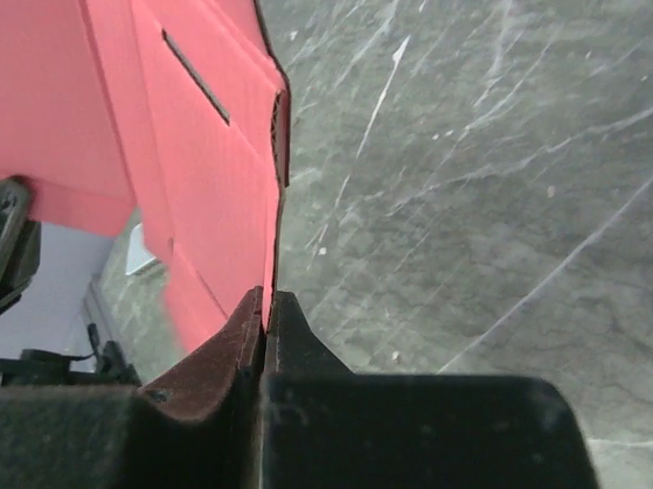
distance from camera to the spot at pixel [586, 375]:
0.236m.
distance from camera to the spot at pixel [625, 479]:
0.215m.
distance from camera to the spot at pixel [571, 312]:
0.248m.
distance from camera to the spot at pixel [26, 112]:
0.197m.
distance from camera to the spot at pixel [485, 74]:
0.323m.
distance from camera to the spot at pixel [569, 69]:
0.280m.
